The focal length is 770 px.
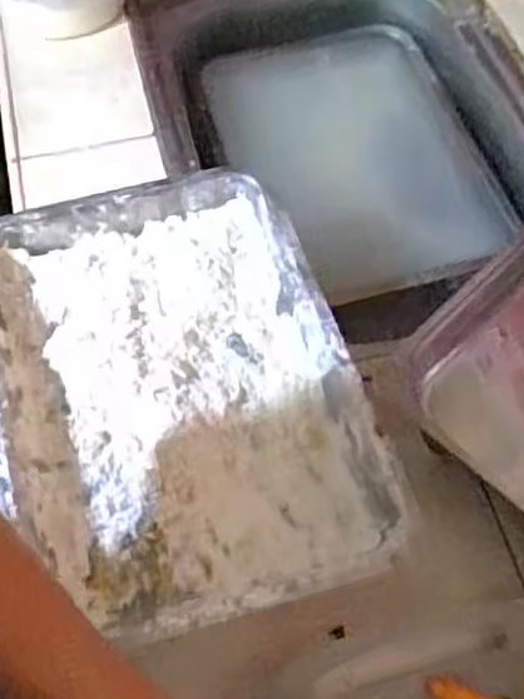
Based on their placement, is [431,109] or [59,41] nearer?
[59,41]

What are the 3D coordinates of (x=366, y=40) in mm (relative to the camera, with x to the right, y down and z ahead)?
(128, -379, 946)

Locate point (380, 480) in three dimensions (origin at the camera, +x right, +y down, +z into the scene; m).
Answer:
(0.081, 0.091, 0.547)

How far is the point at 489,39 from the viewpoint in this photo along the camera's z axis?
0.895 meters

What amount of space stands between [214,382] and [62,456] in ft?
0.421

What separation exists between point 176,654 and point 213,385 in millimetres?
194

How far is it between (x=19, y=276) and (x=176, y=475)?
0.221 meters

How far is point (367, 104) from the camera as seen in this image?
0.935 metres

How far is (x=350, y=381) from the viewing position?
0.573m

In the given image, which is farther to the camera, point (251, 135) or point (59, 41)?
point (251, 135)

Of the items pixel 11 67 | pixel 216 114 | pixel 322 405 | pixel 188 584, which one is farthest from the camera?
pixel 216 114

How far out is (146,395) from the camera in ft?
1.900

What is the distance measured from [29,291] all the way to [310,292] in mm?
233

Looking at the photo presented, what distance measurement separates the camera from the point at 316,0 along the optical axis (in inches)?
36.97

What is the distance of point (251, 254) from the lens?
662 mm

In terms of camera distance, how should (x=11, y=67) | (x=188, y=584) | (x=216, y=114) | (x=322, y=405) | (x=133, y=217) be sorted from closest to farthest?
(x=188, y=584), (x=322, y=405), (x=133, y=217), (x=11, y=67), (x=216, y=114)

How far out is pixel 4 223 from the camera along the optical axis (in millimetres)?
619

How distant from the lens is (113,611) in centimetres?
51.9

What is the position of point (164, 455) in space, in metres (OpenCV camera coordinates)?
(-0.072, 0.078, 0.568)

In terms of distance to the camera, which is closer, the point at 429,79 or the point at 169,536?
the point at 169,536

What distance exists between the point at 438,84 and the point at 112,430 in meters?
0.603

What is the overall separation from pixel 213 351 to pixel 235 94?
16.74 inches

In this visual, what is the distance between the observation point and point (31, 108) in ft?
2.458
